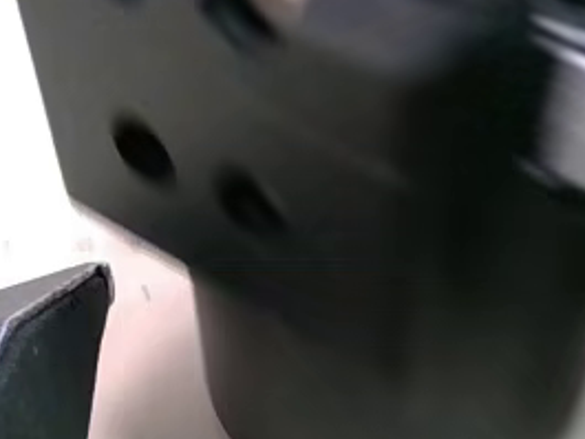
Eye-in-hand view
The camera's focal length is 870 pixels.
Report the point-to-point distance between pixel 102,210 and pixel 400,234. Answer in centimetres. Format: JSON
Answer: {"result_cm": 2.3}
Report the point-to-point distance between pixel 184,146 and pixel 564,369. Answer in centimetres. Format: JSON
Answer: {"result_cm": 4.2}
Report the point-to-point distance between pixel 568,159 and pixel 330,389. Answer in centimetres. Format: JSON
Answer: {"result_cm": 2.9}
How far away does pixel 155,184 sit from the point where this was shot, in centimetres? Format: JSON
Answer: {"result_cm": 6.4}
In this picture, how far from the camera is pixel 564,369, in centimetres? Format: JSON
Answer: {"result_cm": 7.9}
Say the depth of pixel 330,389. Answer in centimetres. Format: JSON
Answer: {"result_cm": 7.4}
